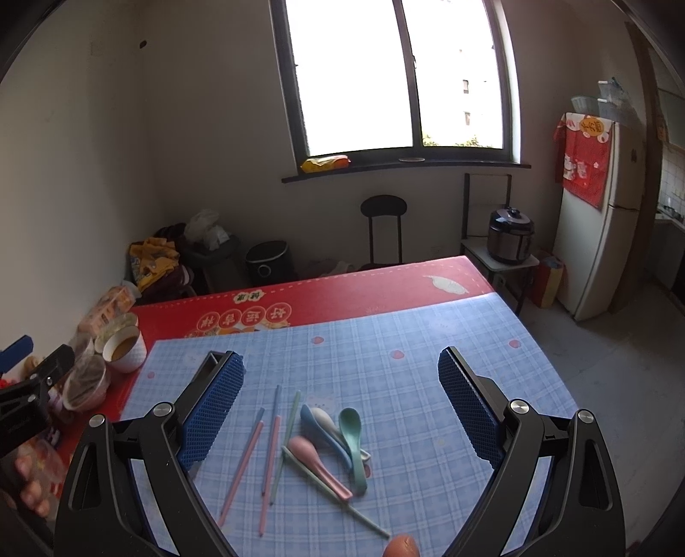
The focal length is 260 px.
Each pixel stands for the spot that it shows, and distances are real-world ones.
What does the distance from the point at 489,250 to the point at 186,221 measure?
1.778 m

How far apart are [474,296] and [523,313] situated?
127.1 cm

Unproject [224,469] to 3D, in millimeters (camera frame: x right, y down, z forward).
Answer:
(-195, 317, 341)

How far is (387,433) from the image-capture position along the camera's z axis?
1.254 feet

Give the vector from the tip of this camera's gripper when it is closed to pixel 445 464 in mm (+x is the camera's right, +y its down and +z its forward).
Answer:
(164, 240, 184)

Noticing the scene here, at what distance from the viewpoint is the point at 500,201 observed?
142.0 centimetres

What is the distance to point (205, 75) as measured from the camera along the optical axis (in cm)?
93.7

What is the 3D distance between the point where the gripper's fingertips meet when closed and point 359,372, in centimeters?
39.6

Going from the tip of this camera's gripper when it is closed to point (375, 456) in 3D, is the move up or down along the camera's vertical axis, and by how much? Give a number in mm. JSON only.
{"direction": "down", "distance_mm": 233}

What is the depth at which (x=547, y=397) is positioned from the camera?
1.140 ft

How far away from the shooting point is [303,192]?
1.344 metres

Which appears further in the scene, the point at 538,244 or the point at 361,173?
the point at 538,244

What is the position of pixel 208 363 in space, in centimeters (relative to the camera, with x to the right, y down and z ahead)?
(-28.7, 17.4, 52.1)

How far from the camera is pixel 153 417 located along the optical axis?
0.062 metres

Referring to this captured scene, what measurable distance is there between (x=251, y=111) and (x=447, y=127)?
1139 mm

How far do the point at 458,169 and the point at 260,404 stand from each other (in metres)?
1.503

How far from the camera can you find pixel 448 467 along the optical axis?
1.010 ft

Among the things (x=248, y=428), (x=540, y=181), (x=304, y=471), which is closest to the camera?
(x=304, y=471)

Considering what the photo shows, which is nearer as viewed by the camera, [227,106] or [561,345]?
[227,106]

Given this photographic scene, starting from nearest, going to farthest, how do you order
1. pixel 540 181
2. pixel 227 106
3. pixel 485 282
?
pixel 485 282 < pixel 227 106 < pixel 540 181

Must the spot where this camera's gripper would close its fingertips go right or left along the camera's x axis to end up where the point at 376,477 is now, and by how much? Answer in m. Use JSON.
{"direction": "right", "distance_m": 0.057}

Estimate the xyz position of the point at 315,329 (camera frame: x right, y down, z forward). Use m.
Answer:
(-0.052, 0.107, 0.620)

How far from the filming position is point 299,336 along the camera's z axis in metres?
0.606

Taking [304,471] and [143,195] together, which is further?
[143,195]

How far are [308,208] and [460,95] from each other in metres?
1.200

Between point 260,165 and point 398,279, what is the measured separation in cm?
98.3

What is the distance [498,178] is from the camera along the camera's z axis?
1.341 meters
